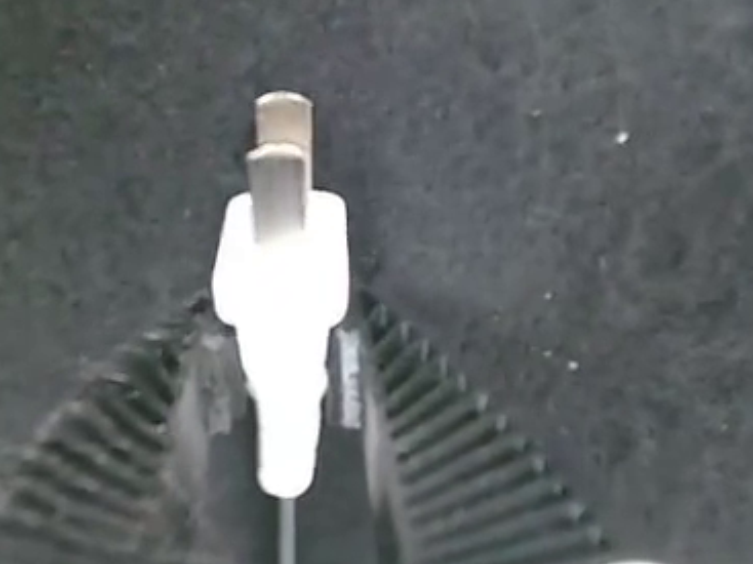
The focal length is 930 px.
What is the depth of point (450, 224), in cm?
12.1
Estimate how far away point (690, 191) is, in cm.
12.3
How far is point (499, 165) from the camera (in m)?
0.12
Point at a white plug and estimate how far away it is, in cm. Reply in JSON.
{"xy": [284, 261], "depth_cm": 10.9}
